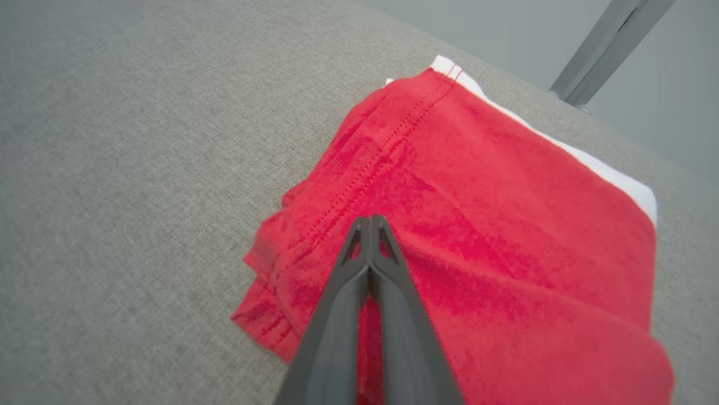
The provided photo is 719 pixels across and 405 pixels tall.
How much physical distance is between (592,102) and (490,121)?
0.499 metres

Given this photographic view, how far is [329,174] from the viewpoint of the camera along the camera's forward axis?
4.53 inches

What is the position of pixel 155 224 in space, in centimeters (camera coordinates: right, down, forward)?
(-9.5, 1.1, 12.8)

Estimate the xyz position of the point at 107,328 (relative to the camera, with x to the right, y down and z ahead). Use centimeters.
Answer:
(-9.9, 5.0, 10.5)

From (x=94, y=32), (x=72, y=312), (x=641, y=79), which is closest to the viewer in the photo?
(x=72, y=312)

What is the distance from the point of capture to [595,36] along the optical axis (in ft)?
1.341

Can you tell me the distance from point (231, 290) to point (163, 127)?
11.1 centimetres

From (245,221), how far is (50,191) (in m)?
0.104

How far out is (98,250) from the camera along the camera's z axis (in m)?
0.120

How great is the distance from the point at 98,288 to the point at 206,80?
0.141 metres

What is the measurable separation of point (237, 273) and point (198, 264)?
18mm

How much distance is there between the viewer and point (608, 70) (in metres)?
0.425

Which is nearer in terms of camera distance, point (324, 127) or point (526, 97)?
point (324, 127)

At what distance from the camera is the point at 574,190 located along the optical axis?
11.8cm

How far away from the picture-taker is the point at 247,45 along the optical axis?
216 millimetres

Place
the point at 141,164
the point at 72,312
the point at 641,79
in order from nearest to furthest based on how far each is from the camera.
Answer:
the point at 72,312, the point at 141,164, the point at 641,79

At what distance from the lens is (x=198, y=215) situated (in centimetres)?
13.1

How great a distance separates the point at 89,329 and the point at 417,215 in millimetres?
137

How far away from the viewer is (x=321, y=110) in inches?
7.07

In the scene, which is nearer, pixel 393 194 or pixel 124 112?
pixel 393 194

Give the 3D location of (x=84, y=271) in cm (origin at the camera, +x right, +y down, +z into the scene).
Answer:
(-11.9, 3.0, 11.5)

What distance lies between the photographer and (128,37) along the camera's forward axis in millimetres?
209
